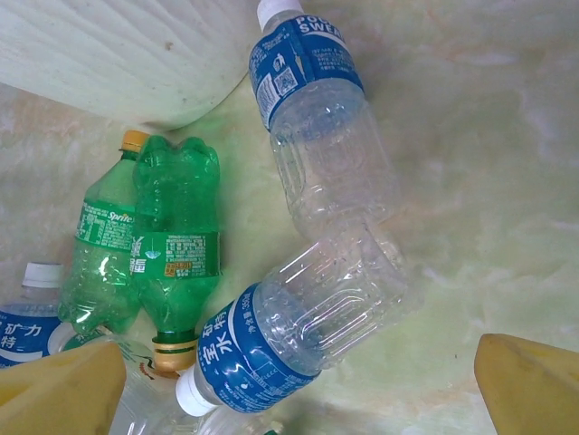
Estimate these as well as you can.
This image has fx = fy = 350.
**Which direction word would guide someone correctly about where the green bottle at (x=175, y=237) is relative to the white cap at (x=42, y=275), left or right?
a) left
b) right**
b

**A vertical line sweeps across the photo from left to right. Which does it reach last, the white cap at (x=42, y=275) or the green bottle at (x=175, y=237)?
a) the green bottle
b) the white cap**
a

